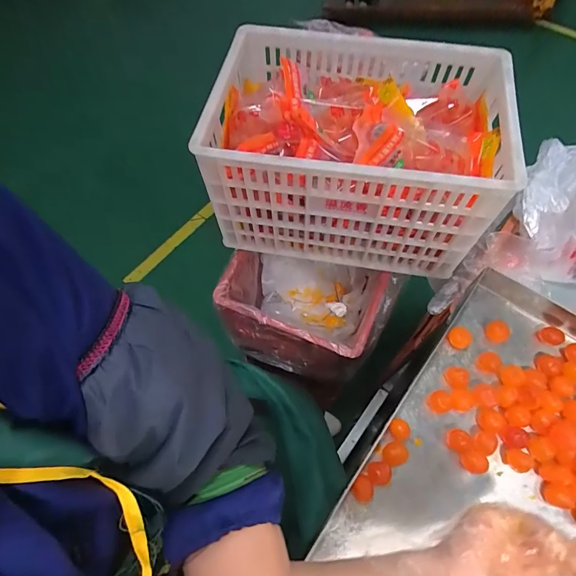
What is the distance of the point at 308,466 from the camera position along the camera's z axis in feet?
1.98

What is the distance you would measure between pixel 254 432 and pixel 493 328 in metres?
0.41

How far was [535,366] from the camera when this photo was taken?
51.2 centimetres

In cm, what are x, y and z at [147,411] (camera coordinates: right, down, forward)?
(-8.8, 7.7, 22.8)

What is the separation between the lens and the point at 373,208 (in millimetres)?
574

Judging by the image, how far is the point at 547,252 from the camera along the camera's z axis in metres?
0.74

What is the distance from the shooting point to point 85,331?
21.3 cm

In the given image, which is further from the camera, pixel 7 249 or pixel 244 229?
pixel 244 229

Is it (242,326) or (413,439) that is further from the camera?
(242,326)

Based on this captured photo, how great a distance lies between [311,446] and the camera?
61.3 centimetres

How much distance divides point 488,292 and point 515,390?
149mm

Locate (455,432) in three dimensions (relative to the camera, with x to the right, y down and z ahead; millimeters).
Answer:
(218, 188, 476)

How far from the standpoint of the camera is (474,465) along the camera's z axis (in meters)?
0.46

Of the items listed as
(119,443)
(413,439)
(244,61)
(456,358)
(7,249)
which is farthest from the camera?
(244,61)

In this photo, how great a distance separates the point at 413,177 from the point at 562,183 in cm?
49.4

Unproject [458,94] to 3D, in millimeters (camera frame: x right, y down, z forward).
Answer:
(305, -347, 656)

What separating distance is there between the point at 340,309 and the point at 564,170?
54.5 centimetres

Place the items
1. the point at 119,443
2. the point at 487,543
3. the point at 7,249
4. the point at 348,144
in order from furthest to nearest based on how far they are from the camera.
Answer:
the point at 348,144 → the point at 487,543 → the point at 119,443 → the point at 7,249

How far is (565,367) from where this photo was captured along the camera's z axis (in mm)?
495

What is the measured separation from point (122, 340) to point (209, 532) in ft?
0.51

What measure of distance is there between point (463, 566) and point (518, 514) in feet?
0.24

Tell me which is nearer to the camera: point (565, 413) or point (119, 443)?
point (119, 443)

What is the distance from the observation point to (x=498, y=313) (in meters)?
0.55
